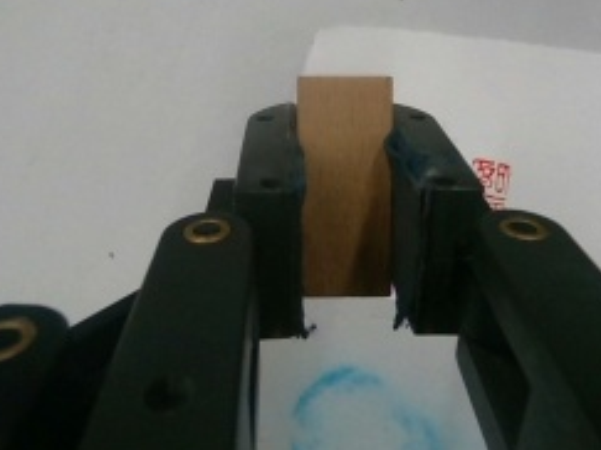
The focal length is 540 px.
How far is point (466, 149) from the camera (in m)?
0.192
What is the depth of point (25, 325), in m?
0.058
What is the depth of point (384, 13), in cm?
21.6
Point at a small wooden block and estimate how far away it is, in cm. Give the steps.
Pixel: (342, 105)
Edge pixels: (345, 77), (345, 295)
Span in pixels = 295 - 77 = 218 px
Physical span ≈ 3.8 cm
Depth = focal length × physical span / span in pixels = 540 × 3.8 / 218 = 9.4 cm
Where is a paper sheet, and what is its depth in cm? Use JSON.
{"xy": [587, 132], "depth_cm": 18.7}
